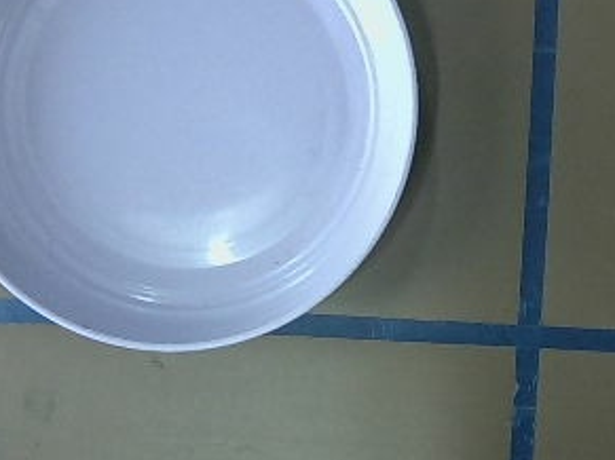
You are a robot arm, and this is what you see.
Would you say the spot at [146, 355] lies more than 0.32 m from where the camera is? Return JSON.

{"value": true}

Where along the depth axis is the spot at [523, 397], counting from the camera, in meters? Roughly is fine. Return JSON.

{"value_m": 0.41}

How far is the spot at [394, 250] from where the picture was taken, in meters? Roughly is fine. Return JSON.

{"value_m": 0.41}

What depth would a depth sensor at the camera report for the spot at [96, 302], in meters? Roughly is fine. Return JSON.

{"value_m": 0.42}

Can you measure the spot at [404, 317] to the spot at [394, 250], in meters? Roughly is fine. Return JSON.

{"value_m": 0.03}

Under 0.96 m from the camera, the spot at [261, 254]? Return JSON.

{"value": true}

